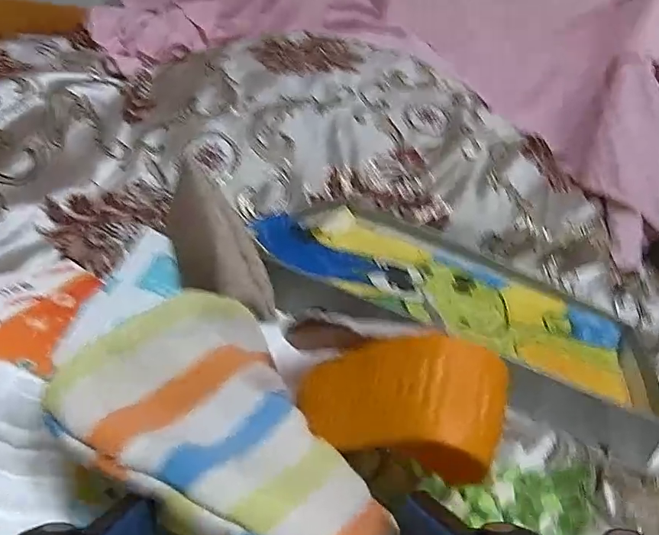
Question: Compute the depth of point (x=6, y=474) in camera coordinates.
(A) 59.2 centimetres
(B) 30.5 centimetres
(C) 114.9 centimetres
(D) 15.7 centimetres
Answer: D

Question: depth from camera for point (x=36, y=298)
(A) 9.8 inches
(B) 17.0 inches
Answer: A

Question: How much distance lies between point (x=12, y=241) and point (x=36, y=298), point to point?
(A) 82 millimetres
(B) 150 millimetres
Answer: B

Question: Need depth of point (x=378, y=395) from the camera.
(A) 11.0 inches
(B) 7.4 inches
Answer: B

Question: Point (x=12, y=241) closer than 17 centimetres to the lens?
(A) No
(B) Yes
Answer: A

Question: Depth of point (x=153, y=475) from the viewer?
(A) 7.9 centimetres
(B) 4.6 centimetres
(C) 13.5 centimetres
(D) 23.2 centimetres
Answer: C

